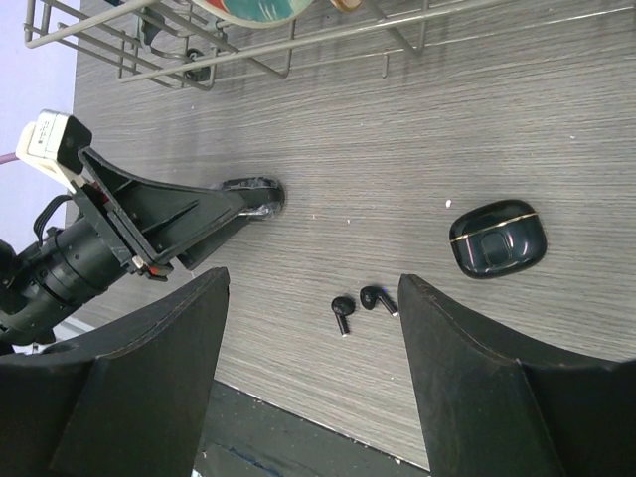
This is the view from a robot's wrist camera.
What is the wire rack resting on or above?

The wire rack is over the grey wood-grain surface.

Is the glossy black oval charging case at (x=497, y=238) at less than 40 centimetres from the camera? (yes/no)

Yes

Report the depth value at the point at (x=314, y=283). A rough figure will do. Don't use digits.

Thirty-three centimetres

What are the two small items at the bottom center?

black wireless earbuds

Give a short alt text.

Gripper above earbuds and their case

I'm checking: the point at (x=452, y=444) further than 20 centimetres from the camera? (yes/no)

No

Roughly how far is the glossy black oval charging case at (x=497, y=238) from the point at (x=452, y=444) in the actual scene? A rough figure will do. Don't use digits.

Sixteen centimetres

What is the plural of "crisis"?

crises

